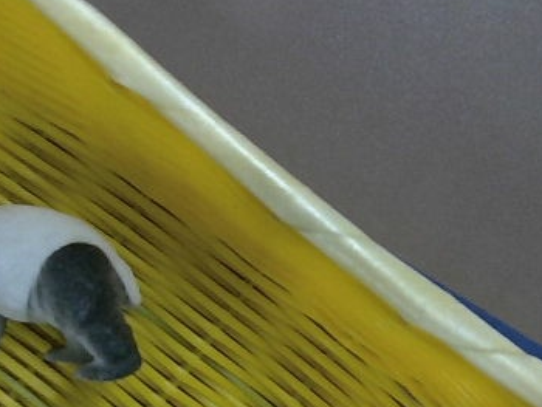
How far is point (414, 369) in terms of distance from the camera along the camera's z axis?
20.0 cm

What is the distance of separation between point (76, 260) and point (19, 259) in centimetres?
1.5

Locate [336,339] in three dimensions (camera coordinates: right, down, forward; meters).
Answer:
(0.020, 0.042, 0.220)

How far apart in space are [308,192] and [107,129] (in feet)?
0.21

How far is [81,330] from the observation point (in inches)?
7.12

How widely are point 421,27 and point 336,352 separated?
104 millimetres

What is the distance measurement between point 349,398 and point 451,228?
63 millimetres

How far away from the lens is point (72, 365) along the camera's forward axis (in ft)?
0.71

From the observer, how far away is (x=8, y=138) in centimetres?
21.6

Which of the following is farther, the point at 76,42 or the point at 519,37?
the point at 519,37

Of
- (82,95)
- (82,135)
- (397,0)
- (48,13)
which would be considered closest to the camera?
(48,13)

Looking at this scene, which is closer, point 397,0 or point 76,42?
point 76,42

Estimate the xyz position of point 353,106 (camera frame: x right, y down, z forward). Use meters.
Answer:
(0.026, -0.030, 0.230)

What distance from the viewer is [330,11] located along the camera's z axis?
0.23 m

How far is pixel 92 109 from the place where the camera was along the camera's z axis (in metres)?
0.18

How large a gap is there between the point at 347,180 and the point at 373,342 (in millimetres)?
54

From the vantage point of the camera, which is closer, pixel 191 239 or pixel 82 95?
pixel 82 95

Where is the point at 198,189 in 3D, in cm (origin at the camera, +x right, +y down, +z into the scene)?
(-1.9, -0.4, 18.5)

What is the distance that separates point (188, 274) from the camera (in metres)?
0.22

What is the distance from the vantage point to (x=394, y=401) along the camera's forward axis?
8.75 inches

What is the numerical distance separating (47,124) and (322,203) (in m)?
0.10

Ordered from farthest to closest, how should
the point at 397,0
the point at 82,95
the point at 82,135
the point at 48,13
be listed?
the point at 397,0
the point at 82,135
the point at 82,95
the point at 48,13

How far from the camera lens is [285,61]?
228 millimetres
